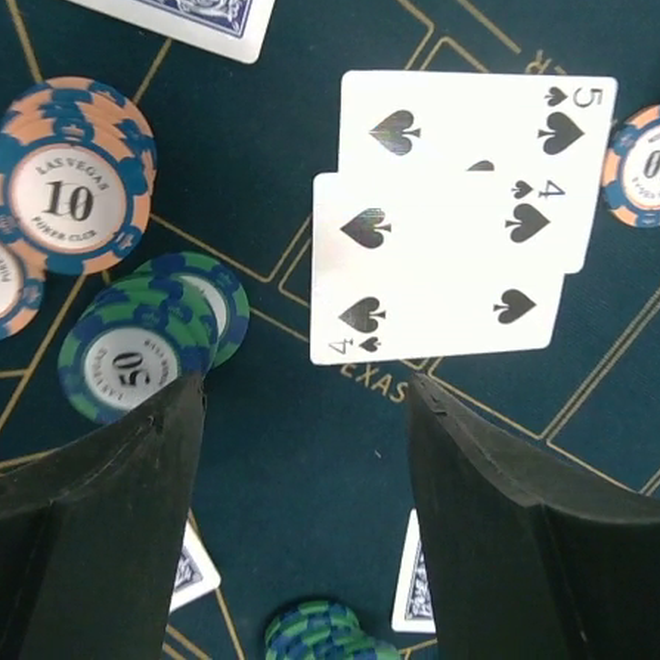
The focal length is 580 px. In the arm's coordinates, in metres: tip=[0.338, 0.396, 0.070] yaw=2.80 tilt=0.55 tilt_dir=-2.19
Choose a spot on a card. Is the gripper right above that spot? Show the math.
Card: at (414, 616)
Going straight down, the gripper lands at: (281, 330)
Offset right in the image ≈ 0.056 m
Offset up in the image ≈ -0.135 m
Image right, in the arm's axes = (cos(yaw), sin(yaw)) = (cos(2.80), sin(2.80)) = (-0.942, 0.335)
Image up, in the arm's axes = (-sin(yaw), cos(yaw)) = (-0.335, -0.942)
Move = offset right × image right + offset up × image up = 0.056 × (-0.942, 0.335) + (-0.135) × (-0.335, -0.942) = (-0.008, 0.146) m
New position = tip + move = (0.338, 0.396) + (-0.008, 0.146) = (0.330, 0.542) m
Distance to move = √((-0.008)² + 0.146²) = 0.146 m
Lined up (within 0.02 m)? 0.146 ≥ 0.02, so no
